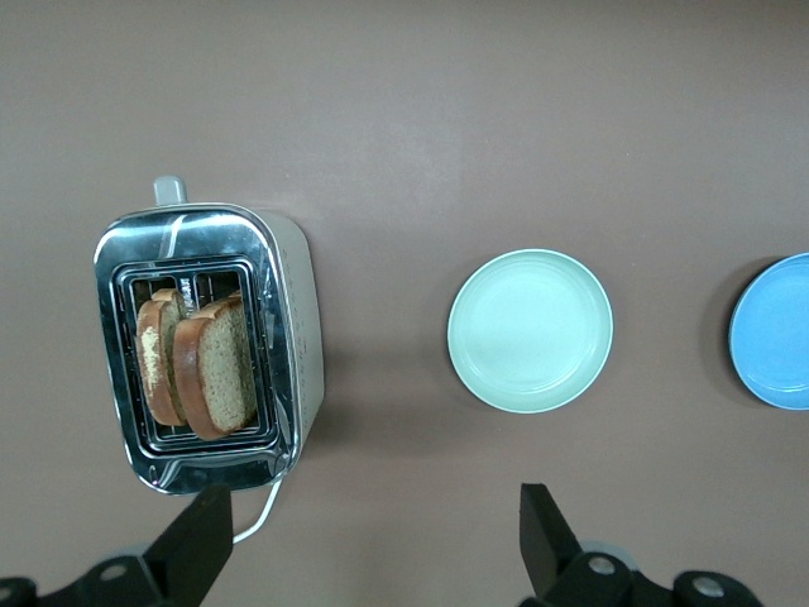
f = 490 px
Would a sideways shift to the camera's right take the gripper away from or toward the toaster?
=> away from
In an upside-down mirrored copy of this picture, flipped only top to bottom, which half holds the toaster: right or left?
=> left
